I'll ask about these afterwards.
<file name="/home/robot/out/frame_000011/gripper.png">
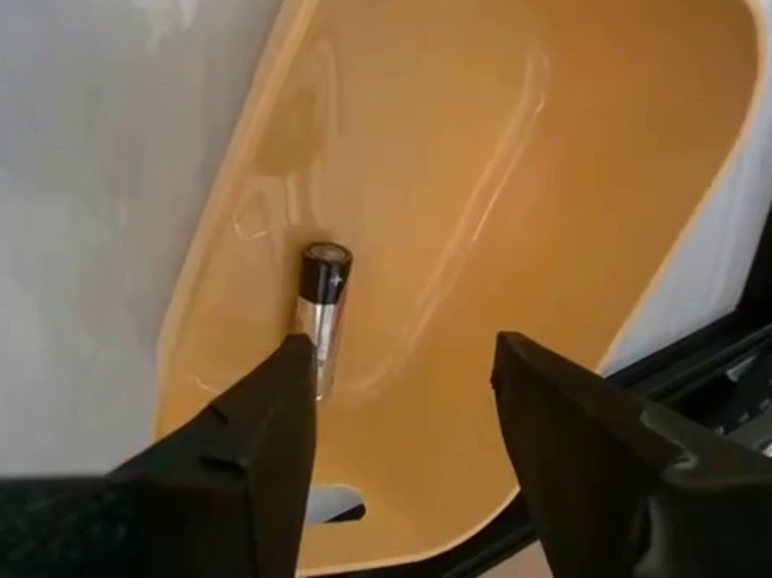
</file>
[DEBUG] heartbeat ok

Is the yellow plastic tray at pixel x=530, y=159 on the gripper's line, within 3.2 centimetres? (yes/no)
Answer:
No
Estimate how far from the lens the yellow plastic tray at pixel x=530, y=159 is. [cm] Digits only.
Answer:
17.3
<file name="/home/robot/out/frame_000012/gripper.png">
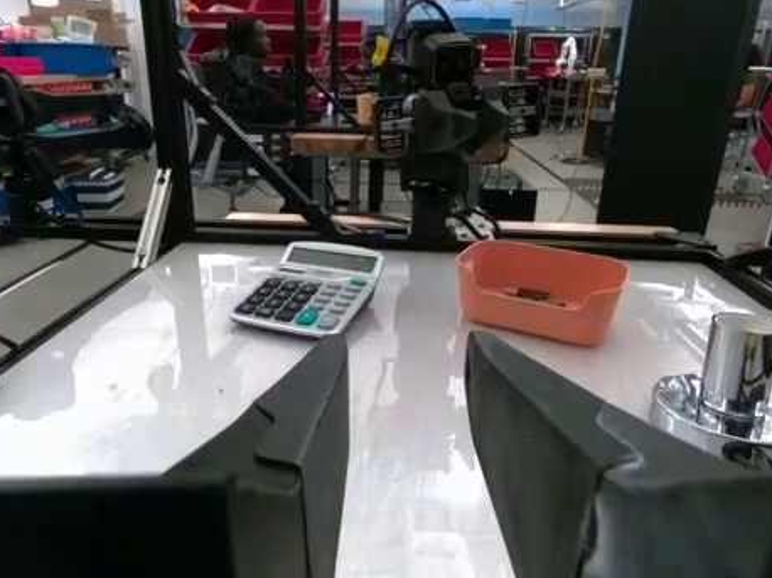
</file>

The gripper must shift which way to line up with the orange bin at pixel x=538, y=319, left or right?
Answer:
right
